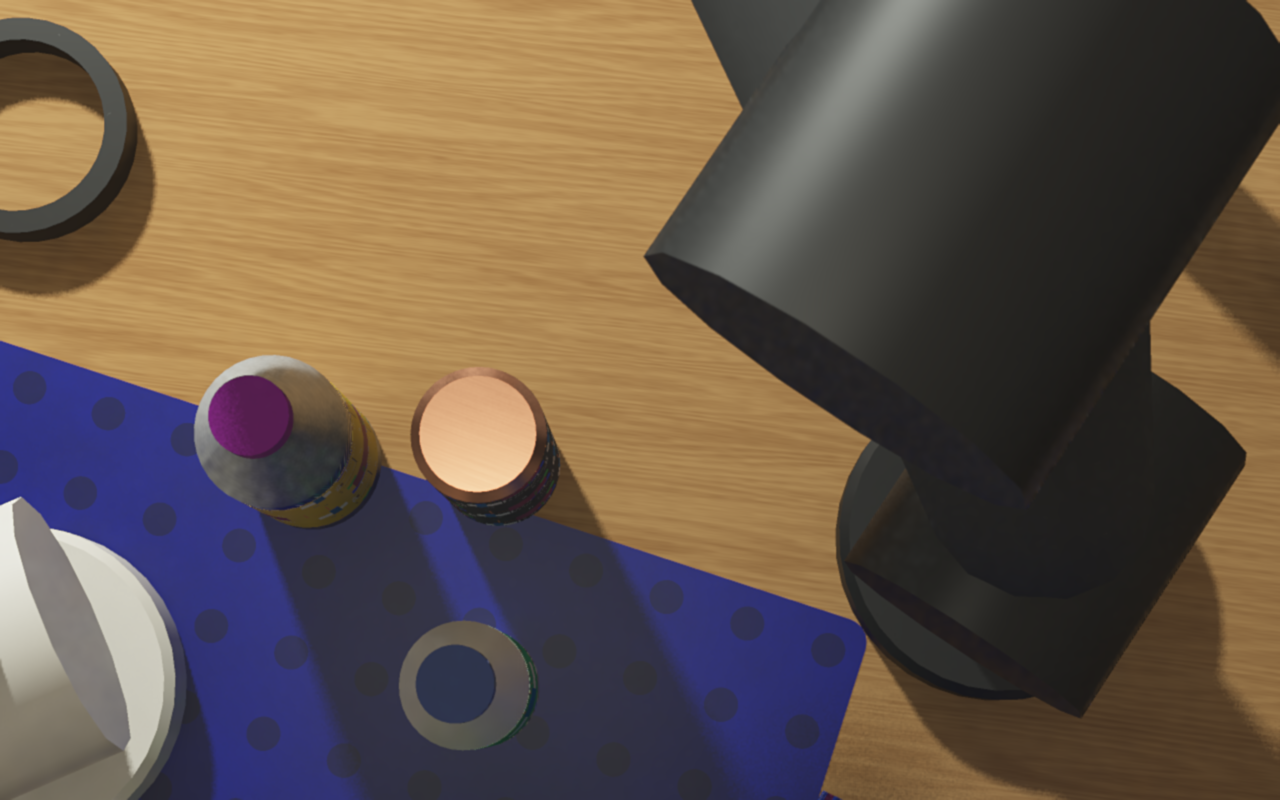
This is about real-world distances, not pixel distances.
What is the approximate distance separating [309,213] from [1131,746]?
0.43m

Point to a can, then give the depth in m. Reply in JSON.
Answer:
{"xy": [486, 445], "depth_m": 1.035}

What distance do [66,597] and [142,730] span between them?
0.12m

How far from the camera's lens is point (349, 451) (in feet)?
3.47

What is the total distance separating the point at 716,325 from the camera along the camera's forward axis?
0.65 metres

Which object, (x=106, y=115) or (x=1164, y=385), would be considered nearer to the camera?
(x=1164, y=385)

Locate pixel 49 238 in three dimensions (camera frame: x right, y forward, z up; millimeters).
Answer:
(-260, 1180, 71)

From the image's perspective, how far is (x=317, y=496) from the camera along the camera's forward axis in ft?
3.46

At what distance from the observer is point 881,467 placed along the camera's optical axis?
1.13 meters

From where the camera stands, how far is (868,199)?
1.863 feet

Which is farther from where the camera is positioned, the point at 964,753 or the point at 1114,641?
the point at 964,753

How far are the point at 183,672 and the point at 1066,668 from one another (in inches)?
15.71

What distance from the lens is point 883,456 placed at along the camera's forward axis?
113.2 centimetres

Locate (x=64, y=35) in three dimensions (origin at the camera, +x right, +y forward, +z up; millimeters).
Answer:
(-251, 1169, 159)

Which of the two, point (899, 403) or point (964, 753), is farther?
point (964, 753)

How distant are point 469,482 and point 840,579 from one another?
0.20 m

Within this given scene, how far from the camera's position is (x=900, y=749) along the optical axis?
3.780 feet

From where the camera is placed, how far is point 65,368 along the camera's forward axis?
3.857 ft
